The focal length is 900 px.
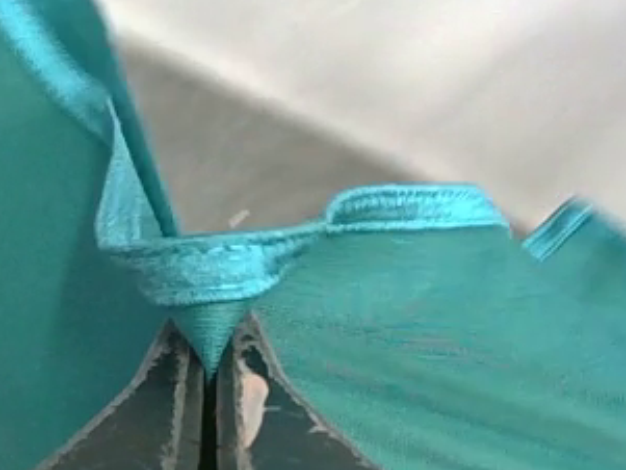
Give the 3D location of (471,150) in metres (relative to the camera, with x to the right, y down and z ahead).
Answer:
(0.158, -0.086, 0.938)

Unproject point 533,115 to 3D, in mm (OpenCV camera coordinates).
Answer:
(213, -118, 904)

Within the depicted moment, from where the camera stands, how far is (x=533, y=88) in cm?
87.7

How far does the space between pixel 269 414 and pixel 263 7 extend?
2.411 feet

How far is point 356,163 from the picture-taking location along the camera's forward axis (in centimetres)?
89.2

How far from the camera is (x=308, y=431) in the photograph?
0.094 metres

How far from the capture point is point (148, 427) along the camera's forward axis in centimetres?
9.3

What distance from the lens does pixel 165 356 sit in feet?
0.386

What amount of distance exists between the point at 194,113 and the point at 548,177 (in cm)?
39.4

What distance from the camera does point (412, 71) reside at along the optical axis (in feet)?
2.814

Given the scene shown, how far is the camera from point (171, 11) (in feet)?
2.620

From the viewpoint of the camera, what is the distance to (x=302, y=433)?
0.093m

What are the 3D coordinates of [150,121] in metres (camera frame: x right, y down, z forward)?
(-0.139, -0.096, 0.755)

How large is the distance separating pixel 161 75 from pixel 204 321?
0.689 metres

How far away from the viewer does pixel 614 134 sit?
92.6 centimetres
